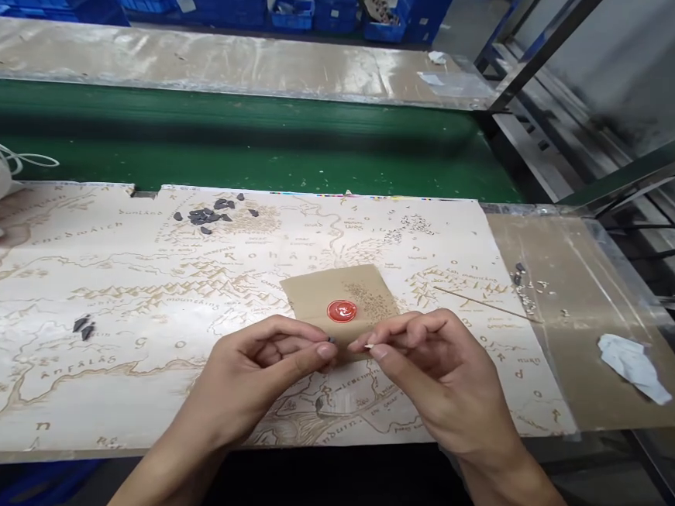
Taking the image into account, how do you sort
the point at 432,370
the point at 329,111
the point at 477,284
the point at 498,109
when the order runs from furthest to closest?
the point at 498,109
the point at 329,111
the point at 477,284
the point at 432,370

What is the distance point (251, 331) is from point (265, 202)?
285mm

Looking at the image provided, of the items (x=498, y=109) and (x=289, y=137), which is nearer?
(x=289, y=137)

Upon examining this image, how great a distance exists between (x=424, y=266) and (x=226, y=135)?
50.8 centimetres

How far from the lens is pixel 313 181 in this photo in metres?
0.448

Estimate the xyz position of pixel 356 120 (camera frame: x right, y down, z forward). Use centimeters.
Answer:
(4.1, -40.0, 57.4)

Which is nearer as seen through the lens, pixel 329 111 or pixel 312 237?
pixel 312 237

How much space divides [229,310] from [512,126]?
836 mm

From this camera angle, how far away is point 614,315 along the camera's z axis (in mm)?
397

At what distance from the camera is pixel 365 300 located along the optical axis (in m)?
0.331

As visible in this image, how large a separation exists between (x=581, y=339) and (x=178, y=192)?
0.666 m

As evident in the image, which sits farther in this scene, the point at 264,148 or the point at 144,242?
the point at 264,148

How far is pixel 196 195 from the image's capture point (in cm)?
37.9

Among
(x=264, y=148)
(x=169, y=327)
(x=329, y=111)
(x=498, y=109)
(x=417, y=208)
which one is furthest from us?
(x=498, y=109)

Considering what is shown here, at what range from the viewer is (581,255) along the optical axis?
0.450m

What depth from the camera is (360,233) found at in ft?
1.287

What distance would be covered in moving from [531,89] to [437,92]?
26.0 centimetres

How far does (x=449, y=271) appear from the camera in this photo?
38.3cm

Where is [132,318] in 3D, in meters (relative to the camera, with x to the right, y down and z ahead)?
(-0.256, 0.109, 0.276)

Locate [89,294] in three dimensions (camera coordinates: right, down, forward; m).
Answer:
(-0.319, 0.072, 0.280)

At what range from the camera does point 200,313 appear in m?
0.292

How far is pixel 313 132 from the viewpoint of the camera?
52.9 centimetres

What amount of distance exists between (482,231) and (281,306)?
1.218 feet
